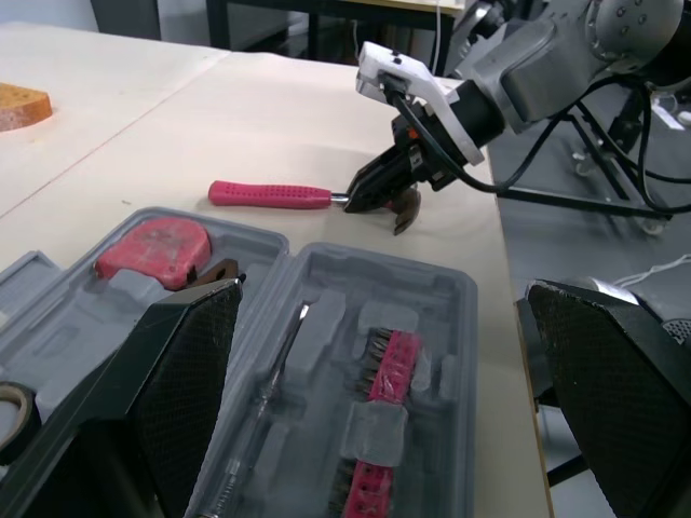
Comparing the spot at (56, 296) with the pink bit rack seen at (383, 398), the object at greater depth is the spot at (56, 296).
Looking at the spot at (410, 503) and the spot at (292, 190), the one further back is the spot at (292, 190).
From the lens, the slim screwdriver seen at (270, 389) is about 22 cm away.
The spot at (245, 451) sits 19 cm from the camera.
The distance between the lens and the spot at (226, 334) is 9 cm.
The depth of the spot at (167, 202) is 36 cm.
